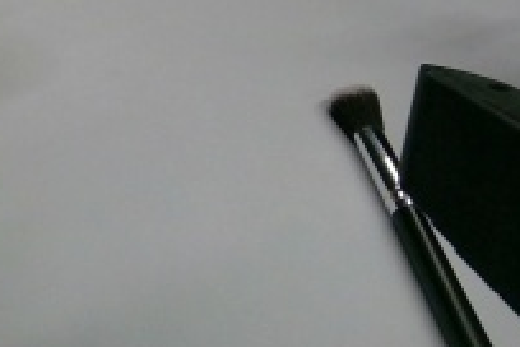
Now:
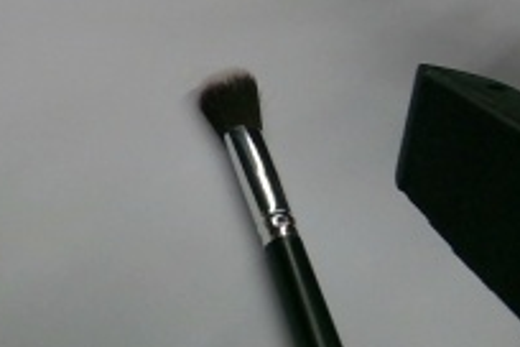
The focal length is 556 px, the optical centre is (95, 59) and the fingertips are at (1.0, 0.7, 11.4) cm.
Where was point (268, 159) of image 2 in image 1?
[391, 152]
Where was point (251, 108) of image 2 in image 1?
[375, 114]
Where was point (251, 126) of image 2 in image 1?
[376, 127]
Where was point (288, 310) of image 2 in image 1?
[421, 277]
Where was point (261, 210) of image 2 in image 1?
[388, 187]
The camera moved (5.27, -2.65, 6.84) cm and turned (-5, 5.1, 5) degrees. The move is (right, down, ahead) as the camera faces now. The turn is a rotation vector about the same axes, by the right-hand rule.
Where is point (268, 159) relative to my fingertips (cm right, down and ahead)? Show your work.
In image 1: (391, 152)
Lens distortion: small
Without the rotation = (391, 152) rotated by (5, -5.1, -5) degrees = (333, 77)
Shift in y = 77 - 159 = -82 px
Pixels from centre = 77 - 59 = 18 px
Depth = (focal length * move down - pixels from centre * move ahead) / shift = (556 * (-2.65) - 18 * 6.84) / (-82) = (-1473.4 - 123.12) / (-82) = -1596.52 / (-82) = 19.5 cm
Right of the camera = (x - centre x) * depth / focal length = (268 - 95) * 19.5 / 556 = 6.1 cm
Down from the camera = (y - centre y) * depth / focal length = (159 - 59) * 19.5 / 556 = 3.5 cm
Offset = (right, down, depth) - fingertips = (6.1, 3.5, 19.5) - (1.0, 0.7, 11.4) = (5.1, 2.8, 8.1) cm
Would closing now pinch that exact spot? no
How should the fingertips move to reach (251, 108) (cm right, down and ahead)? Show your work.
In image 1: (375, 114)
Lens distortion: small
Without the rotation = (375, 114) rotated by (5, -5.1, -5) degrees = (316, 43)
Shift in x = 316 - 251 = 65 px
Pixels from centre = 316 - 95 = 221 px
Depth = (focal length * move right - pixels from centre * move ahead) / shift = (556 * 5.27 - 221 * 6.84) / 65 = (2930.12 - 1511.64) / 65 = 1418.48 / 65 = 21.8 cm
Right of the camera = (x - centre x) * depth / focal length = (251 - 95) * 21.8 / 556 = 6.1 cm
Down from the camera = (y - centre y) * depth / focal length = (108 - 59) * 21.8 / 556 = 1.9 cm
Offset = (right, down, depth) - fingertips = (6.1, 1.9, 21.8) - (1.0, 0.7, 11.4) = (5.1, 1.2, 10.4) cm
Would closing now pinch that exact spot? no
